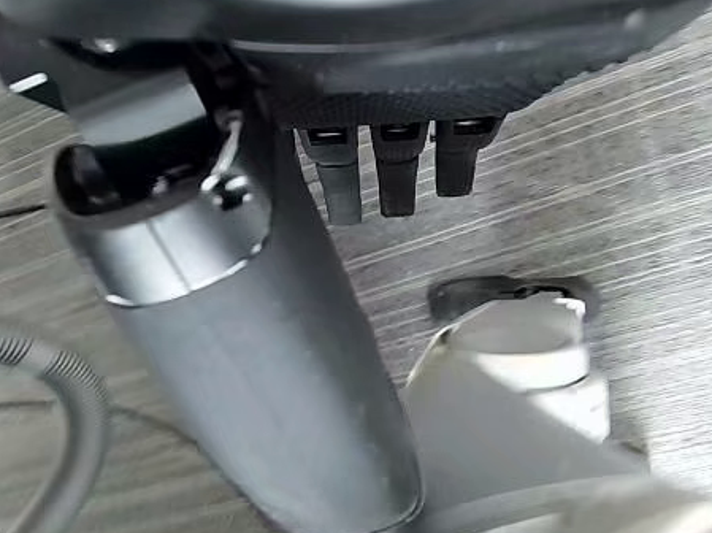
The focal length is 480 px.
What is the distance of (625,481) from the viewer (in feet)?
0.54

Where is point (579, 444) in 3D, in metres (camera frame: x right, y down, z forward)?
(0.089, 0.071, 0.193)

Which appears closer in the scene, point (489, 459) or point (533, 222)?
point (489, 459)

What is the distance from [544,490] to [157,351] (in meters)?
0.15

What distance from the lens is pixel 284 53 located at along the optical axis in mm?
60

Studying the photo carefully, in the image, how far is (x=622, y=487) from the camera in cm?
16.2

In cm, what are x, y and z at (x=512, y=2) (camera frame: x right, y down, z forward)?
(1.7, -2.9, 5.3)

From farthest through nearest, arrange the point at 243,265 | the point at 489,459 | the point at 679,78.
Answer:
the point at 679,78, the point at 489,459, the point at 243,265

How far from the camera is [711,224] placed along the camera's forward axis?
53.7 centimetres

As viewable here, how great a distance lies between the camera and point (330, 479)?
0.09 m

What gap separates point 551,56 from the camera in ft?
0.20

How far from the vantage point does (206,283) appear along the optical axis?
0.197 feet

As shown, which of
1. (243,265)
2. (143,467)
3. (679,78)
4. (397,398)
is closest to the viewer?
(243,265)

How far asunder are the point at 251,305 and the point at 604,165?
0.58 metres

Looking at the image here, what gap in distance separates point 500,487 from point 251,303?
0.461 ft

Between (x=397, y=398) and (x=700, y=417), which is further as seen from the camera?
(x=700, y=417)

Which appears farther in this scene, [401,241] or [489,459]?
[401,241]

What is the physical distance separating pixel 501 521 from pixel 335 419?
103 millimetres

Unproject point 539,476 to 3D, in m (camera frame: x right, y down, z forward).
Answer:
(0.065, 0.075, 0.171)

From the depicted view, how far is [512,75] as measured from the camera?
0.221ft

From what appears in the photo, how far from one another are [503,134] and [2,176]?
2.340ft

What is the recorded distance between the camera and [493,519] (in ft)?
0.52
